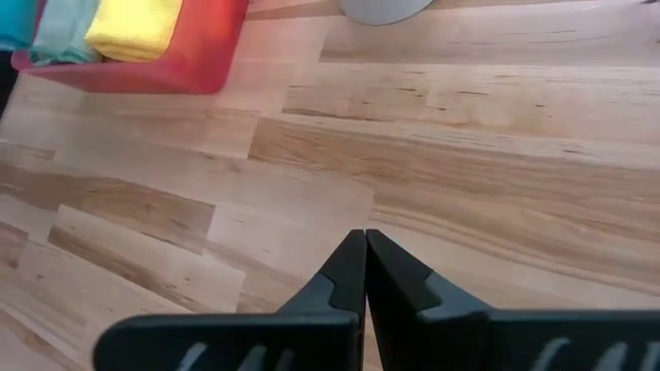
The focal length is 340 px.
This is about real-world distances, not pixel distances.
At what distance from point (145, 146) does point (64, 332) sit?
0.20 meters

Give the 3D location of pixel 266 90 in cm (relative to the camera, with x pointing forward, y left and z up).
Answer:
(29.4, 6.2, 8.5)

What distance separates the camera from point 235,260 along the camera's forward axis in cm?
26.8

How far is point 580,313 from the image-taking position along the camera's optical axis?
0.115 ft

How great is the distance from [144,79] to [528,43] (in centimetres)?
32.0

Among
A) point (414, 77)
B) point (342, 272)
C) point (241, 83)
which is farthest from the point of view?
point (241, 83)

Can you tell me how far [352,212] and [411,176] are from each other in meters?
0.05

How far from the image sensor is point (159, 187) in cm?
32.2

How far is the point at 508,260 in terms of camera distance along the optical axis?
0.19 metres

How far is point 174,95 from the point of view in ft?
1.12

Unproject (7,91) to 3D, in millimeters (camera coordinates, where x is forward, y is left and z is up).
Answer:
(496, 493, 143)

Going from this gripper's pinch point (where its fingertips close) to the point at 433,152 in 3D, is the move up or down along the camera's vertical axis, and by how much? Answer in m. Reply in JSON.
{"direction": "up", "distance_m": 0.042}

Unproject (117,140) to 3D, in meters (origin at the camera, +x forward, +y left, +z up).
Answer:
(0.365, 0.242, 0.051)

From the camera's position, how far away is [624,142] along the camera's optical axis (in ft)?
0.60

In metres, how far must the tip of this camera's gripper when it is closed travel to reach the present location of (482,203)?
0.12

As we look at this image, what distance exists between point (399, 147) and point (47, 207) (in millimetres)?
419

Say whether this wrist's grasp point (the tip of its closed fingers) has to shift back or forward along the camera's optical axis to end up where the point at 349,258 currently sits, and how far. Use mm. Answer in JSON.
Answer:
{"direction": "back", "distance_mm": 27}

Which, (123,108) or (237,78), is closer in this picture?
(237,78)

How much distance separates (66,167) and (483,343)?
49.4 cm

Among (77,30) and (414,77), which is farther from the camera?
(77,30)

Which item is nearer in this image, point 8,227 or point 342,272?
point 342,272

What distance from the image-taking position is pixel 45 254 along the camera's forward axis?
1.219 feet

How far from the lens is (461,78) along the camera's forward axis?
0.23 m

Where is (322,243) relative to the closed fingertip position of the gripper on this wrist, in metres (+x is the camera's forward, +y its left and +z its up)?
(0.132, 0.021, -0.022)

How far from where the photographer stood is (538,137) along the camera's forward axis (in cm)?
19.9

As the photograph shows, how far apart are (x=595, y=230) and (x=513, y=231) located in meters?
0.04

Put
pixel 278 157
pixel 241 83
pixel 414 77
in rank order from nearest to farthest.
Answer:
pixel 414 77 → pixel 278 157 → pixel 241 83
